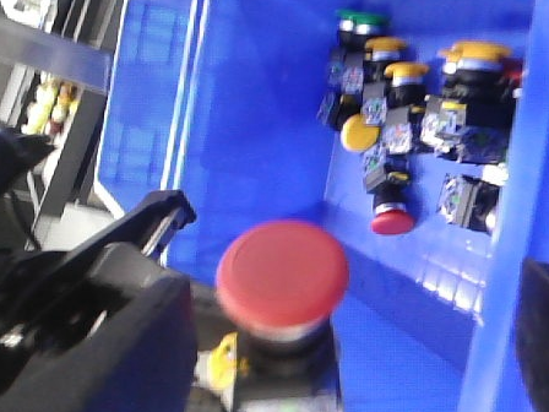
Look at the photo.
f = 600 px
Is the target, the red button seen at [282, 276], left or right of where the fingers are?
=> left
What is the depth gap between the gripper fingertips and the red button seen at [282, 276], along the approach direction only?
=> 5.5 centimetres
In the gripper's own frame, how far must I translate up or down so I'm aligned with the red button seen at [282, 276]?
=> down by 2.6 centimetres
